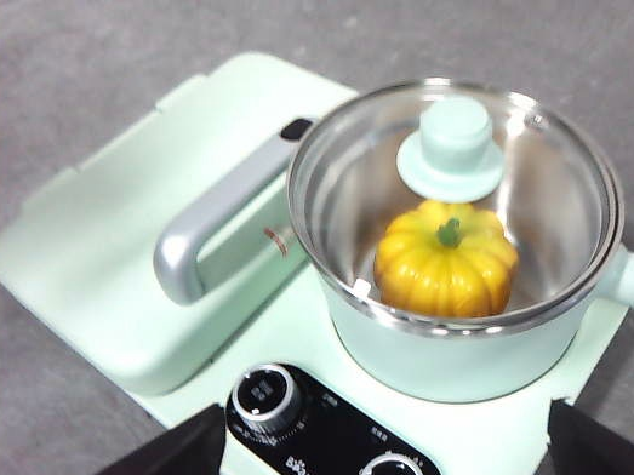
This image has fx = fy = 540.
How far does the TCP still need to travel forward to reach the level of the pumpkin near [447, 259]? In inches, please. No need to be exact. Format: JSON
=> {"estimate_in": 7}
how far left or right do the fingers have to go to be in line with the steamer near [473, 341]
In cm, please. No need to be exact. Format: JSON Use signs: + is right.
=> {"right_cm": 4}
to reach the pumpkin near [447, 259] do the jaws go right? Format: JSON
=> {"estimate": true}
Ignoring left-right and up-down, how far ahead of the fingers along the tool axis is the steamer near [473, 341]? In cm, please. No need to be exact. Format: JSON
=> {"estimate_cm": 10}
